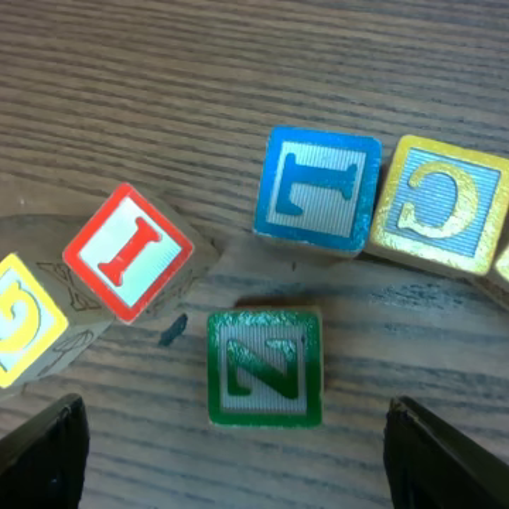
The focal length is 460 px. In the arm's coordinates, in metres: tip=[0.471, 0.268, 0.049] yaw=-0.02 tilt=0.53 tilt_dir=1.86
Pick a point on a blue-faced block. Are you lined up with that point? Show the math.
Blue-faced block: at (320, 170)
Where the gripper would land: (249, 394)
Offset right in the image ≈ 0.018 m
Offset up in the image ≈ 0.057 m
Image right, in the arm's axes = (cos(yaw), sin(yaw)) = (cos(-0.02), sin(-0.02)) = (1.000, -0.020)
Image up, in the arm's axes = (-sin(yaw), cos(yaw)) = (0.020, 1.000)
Move = offset right * image right + offset up * image up = 0.018 * (1.000, -0.020) + 0.057 * (0.020, 1.000) = (0.019, 0.057) m
Goal = tip + move = (0.471, 0.268) + (0.019, 0.057) = (0.490, 0.325) m
Length of the move = sqrt(0.019^2 + 0.057^2) = 0.060 m
Lined up (within 0.02 m)? 0.060 >= 0.02, so no
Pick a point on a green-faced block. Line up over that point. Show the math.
Green-faced block: at (263, 362)
Where the gripper would land: (249, 394)
Offset right in the image ≈ 0.004 m
Offset up in the image ≈ 0.008 m
Image right, in the arm's axes = (cos(yaw), sin(yaw)) = (cos(-0.02), sin(-0.02)) = (1.000, -0.020)
Image up, in the arm's axes = (-sin(yaw), cos(yaw)) = (0.020, 1.000)
Move = offset right * image right + offset up * image up = 0.004 * (1.000, -0.020) + 0.008 * (0.020, 1.000) = (0.004, 0.008) m
Goal = tip + move = (0.471, 0.268) + (0.004, 0.008) = (0.475, 0.276) m
Length of the move = sqrt(0.004^2 + 0.008^2) = 0.009 m
Lined up already (within 0.02 m)? 0.009 < 0.02, so yes
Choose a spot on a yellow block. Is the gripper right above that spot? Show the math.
Yellow block: at (450, 183)
Where the gripper would land: (249, 394)
Offset right in the image ≈ 0.050 m
Offset up in the image ≈ 0.053 m
Image right, in the arm's axes = (cos(yaw), sin(yaw)) = (cos(-0.02), sin(-0.02)) = (1.000, -0.020)
Image up, in the arm's axes = (-sin(yaw), cos(yaw)) = (0.020, 1.000)
Move = offset right * image right + offset up * image up = 0.050 * (1.000, -0.020) + 0.053 * (0.020, 1.000) = (0.051, 0.052) m
Goal = tip + move = (0.471, 0.268) + (0.051, 0.052) = (0.522, 0.320) m
Length of the move = sqrt(0.051^2 + 0.052^2) = 0.073 m
Lined up (within 0.02 m)? 0.073 >= 0.02, so no
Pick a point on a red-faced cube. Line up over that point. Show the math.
Red-faced cube: at (139, 253)
Where the gripper would land: (249, 394)
Offset right in the image ≈ -0.032 m
Offset up in the image ≈ 0.036 m
Image right, in the arm's axes = (cos(yaw), sin(yaw)) = (cos(-0.02), sin(-0.02)) = (1.000, -0.020)
Image up, in the arm's axes = (-sin(yaw), cos(yaw)) = (0.020, 1.000)
Move = offset right * image right + offset up * image up = -0.032 * (1.000, -0.020) + 0.036 * (0.020, 1.000) = (-0.031, 0.037) m
Goal = tip + move = (0.471, 0.268) + (-0.031, 0.037) = (0.440, 0.305) m
Length of the move = sqrt((-0.031)^2 + 0.037^2) = 0.048 m
Lined up already (within 0.02 m)? 0.048 >= 0.02, so no
